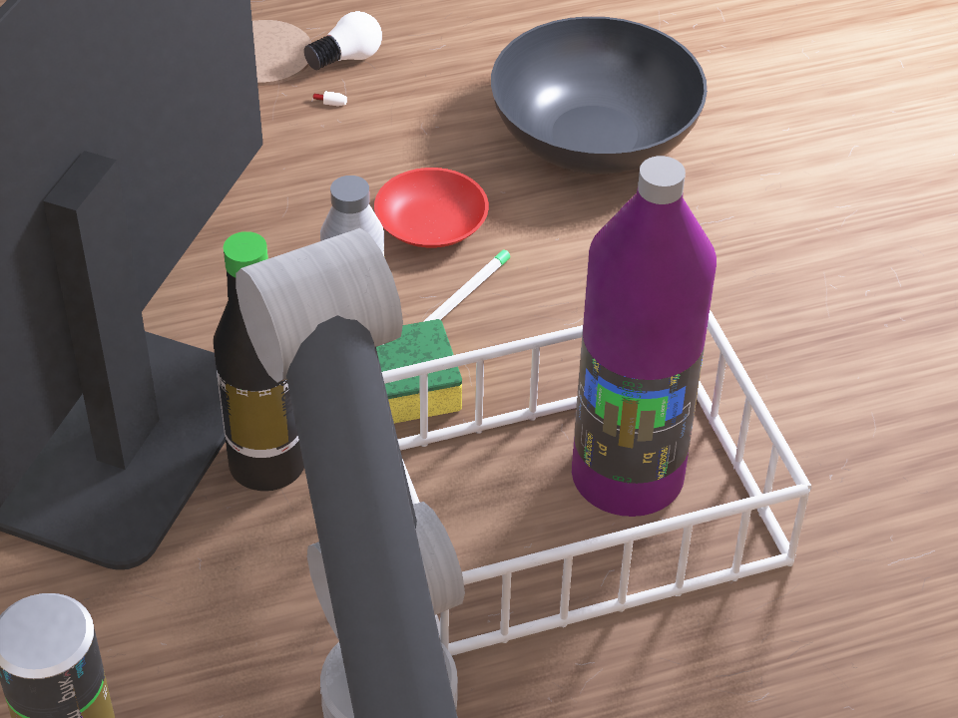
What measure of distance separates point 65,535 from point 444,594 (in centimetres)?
35.6

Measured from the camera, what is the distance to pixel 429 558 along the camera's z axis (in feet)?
3.919

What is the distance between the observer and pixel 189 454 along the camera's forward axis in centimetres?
147.1

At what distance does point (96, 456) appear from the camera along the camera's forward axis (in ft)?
4.794

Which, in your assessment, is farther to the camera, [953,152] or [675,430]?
[953,152]

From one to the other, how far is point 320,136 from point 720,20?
42.3 cm

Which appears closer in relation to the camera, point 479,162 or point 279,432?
point 279,432

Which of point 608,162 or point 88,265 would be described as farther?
point 608,162

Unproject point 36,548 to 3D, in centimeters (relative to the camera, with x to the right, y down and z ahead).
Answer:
(-33.0, 14.2, 141.9)

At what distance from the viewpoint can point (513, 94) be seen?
174.4 cm

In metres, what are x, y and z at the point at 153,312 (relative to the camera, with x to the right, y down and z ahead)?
(-0.272, -0.039, 1.587)

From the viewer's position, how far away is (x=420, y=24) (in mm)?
1859

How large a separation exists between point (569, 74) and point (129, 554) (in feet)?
2.145

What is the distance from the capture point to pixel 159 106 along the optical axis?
1.396m

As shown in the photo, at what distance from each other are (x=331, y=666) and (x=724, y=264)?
0.539 metres

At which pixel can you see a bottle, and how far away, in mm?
(251, 390), 1375 mm

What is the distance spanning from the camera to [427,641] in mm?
1040

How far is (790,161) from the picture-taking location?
1.730 meters
